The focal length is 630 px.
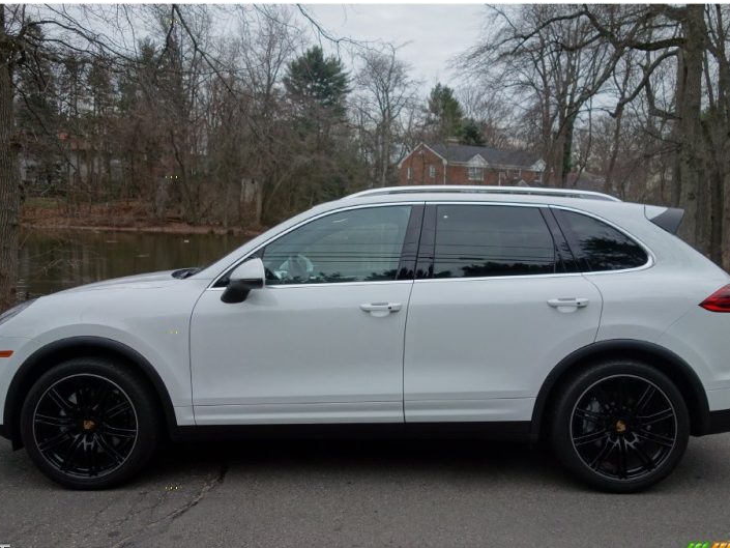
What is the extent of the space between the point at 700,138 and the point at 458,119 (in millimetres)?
63932

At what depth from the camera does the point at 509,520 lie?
3.45 meters

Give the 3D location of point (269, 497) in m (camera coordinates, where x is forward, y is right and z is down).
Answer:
(3.73, -0.56, 1.32)

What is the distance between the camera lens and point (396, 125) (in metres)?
59.9

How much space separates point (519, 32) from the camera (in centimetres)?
1561

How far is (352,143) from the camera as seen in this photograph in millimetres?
55466

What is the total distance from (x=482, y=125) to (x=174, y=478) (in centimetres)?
2884

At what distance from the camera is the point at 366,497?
3727 mm

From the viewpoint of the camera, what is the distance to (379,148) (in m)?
60.0

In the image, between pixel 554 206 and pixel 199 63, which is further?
pixel 199 63

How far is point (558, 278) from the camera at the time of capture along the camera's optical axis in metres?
3.82

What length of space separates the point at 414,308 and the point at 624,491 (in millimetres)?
1683

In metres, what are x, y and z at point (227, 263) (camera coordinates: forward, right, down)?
(3.93, -0.85, -0.06)

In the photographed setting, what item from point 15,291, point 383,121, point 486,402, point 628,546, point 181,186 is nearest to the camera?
point 628,546

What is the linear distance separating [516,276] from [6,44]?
7.07 m

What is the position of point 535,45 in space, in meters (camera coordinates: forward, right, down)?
(15.52, 4.20, -5.62)

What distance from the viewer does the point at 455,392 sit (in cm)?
376

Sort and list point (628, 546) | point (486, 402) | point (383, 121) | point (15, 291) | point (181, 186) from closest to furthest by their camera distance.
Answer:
point (628, 546) < point (486, 402) < point (15, 291) < point (181, 186) < point (383, 121)

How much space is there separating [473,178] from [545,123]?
40221 millimetres

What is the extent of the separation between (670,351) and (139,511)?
3.20 metres

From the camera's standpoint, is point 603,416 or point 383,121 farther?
point 383,121

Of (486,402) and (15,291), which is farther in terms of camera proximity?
(15,291)

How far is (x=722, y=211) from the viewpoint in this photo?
707 inches
